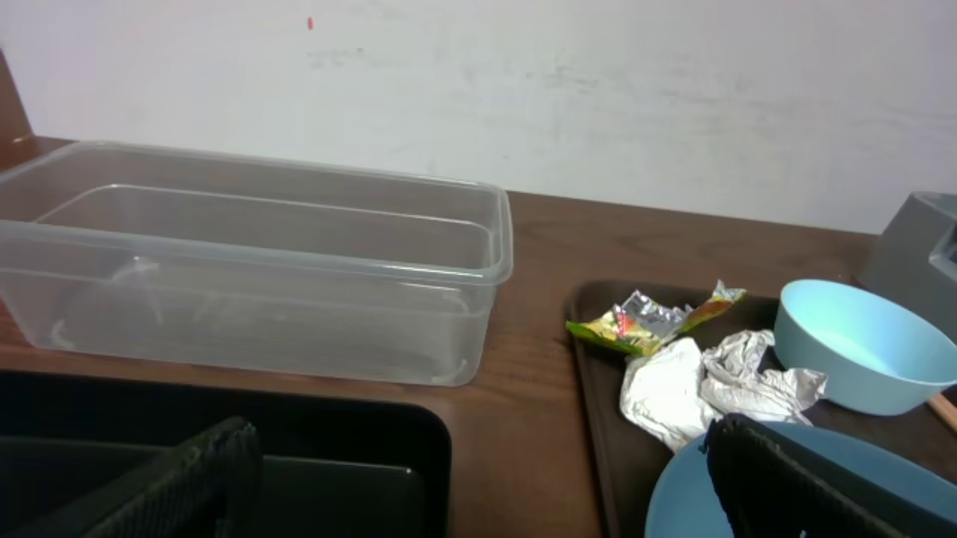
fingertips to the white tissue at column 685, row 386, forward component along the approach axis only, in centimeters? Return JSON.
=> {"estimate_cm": 17.8}
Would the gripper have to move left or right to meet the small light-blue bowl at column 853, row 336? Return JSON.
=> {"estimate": "right"}
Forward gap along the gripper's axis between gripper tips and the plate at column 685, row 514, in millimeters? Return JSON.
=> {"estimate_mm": 89}
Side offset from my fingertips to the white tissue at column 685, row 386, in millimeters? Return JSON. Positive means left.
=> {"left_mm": -133}
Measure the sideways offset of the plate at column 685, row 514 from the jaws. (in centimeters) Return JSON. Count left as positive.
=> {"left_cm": -10.1}
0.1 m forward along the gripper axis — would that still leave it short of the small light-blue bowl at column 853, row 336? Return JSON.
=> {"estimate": true}
